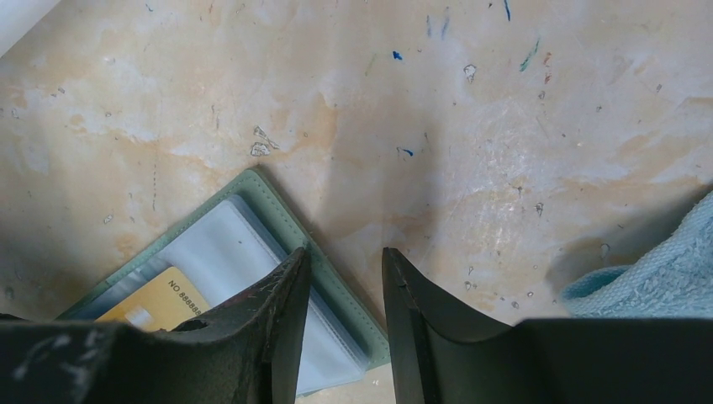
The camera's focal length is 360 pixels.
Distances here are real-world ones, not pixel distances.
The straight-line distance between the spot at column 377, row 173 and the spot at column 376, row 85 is 33 mm.
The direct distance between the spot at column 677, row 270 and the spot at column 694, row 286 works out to 6 mm.
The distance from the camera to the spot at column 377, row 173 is 142 mm.
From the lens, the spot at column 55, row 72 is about 150 mm away.
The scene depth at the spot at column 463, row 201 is 140 mm.
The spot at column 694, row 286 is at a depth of 112 mm.
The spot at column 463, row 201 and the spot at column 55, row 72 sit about 176 mm from each other.
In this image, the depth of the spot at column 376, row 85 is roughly 131 mm.
